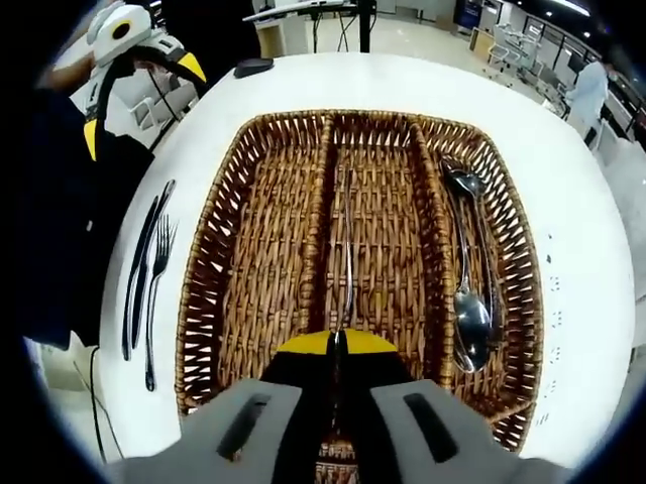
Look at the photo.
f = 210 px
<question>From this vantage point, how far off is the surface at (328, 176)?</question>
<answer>It's roughly 165 millimetres from the lens.</answer>
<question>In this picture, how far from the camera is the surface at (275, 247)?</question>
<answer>That's 172 millimetres.</answer>
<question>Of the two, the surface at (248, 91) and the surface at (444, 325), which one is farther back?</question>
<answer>I'd go with the surface at (248, 91).</answer>
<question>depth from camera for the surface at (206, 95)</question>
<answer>345 millimetres.</answer>
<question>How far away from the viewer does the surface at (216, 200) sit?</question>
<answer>Somewhere near 147 millimetres.</answer>
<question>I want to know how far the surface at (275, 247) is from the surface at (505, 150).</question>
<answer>About 334 millimetres apart.</answer>
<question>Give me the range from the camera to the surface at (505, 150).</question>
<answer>Depth: 221 millimetres.</answer>
